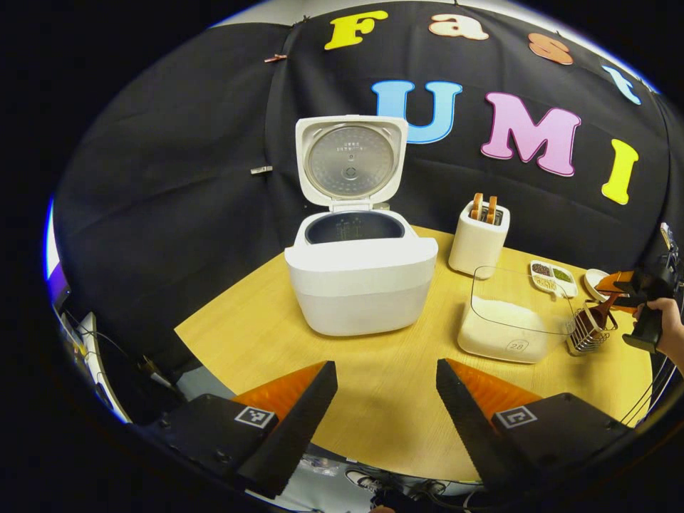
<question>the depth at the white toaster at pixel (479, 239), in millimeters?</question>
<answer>441 mm.</answer>
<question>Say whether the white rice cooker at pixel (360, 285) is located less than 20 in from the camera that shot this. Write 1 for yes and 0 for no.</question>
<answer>1</answer>
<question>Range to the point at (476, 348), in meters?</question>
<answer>0.301 m.</answer>
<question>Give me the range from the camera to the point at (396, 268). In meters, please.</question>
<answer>0.279 m.</answer>
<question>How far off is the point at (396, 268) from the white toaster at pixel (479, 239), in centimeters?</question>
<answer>29.3 cm.</answer>
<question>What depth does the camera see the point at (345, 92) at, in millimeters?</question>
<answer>666 mm.</answer>
